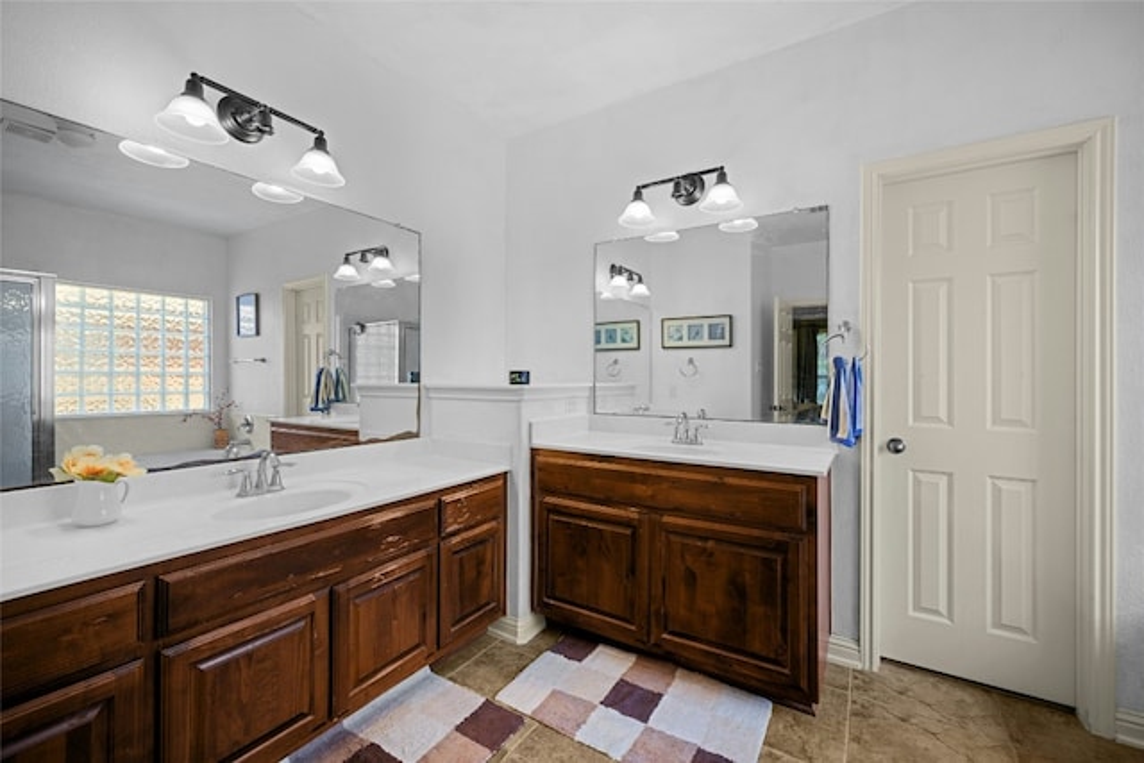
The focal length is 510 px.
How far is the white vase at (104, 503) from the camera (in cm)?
141.5
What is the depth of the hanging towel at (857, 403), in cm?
207.2
